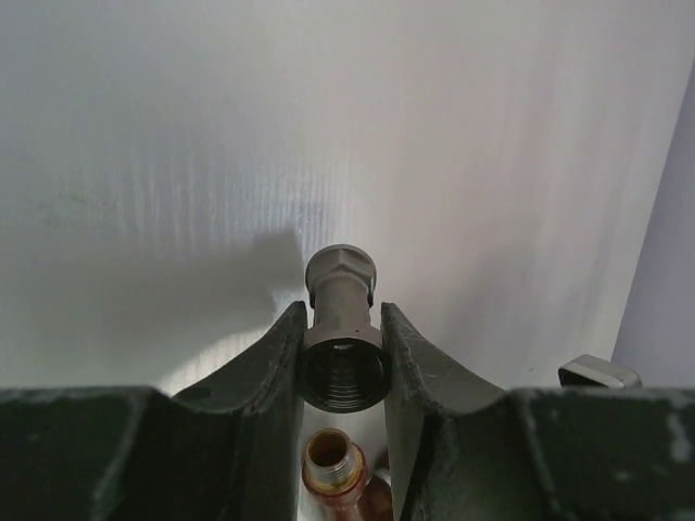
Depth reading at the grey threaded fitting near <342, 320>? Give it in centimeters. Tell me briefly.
Approximately 11.0 centimetres.
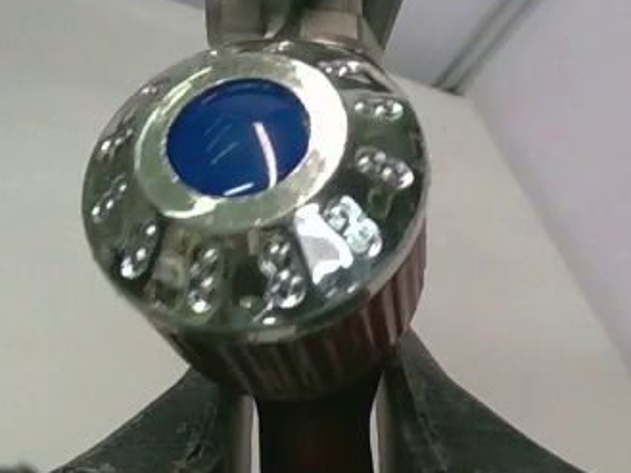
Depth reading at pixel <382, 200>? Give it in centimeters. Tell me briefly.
Approximately 7.8 centimetres.
